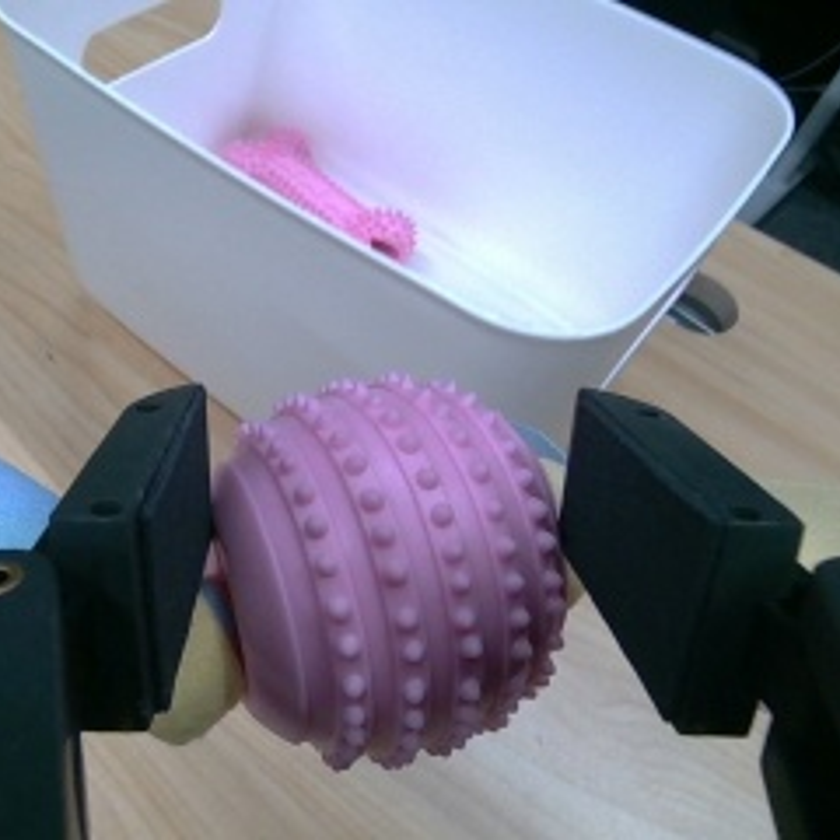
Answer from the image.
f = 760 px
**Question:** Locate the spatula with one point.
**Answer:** not in frame

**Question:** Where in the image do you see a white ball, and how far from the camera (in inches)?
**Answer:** not in this picture

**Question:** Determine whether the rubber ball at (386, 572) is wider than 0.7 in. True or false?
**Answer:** true

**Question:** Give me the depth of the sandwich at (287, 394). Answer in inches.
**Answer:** no sandwich visible

